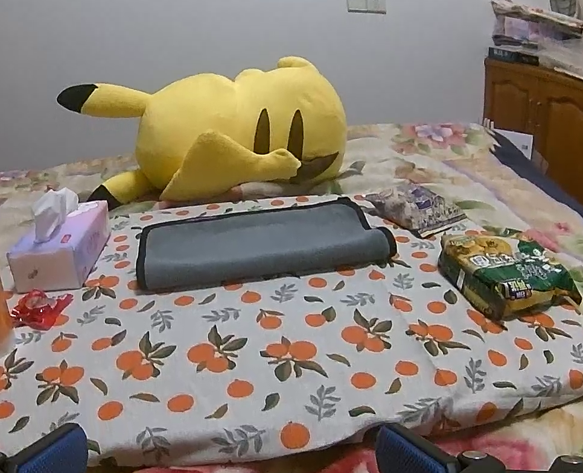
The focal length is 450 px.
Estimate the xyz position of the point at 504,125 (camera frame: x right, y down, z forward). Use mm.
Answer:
(986, -552, 1880)

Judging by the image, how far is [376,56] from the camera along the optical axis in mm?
1851

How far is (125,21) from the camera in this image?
1.585 metres

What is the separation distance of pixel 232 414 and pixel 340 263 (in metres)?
0.255

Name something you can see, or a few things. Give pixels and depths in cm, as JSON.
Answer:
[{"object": "yellow plush toy", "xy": [231, 141], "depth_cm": 70.4}, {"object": "purple packet", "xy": [415, 208], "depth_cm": 63.8}, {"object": "red wrapper", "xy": [41, 307], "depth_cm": 42.9}, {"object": "grey towel", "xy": [261, 247], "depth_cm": 53.8}, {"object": "green snack bag", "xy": [506, 274], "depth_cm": 44.3}, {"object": "orange-print cloth", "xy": [231, 364], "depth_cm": 36.9}]

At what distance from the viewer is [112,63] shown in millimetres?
1642

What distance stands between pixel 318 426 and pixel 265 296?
186mm

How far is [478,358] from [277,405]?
0.187 meters

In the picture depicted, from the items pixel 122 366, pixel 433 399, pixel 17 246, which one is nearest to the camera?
pixel 433 399

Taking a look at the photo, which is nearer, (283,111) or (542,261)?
(542,261)

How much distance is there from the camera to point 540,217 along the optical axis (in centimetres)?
75.5

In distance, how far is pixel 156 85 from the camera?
5.661 ft

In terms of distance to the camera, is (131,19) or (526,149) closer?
(131,19)

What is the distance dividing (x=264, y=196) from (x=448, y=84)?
1.533 m

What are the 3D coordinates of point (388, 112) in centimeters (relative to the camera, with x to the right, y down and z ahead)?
(44.4, -57.4, 196.5)

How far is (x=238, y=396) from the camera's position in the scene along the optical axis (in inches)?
13.18

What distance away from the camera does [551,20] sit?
1.562 meters

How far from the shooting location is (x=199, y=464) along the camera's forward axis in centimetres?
28.6
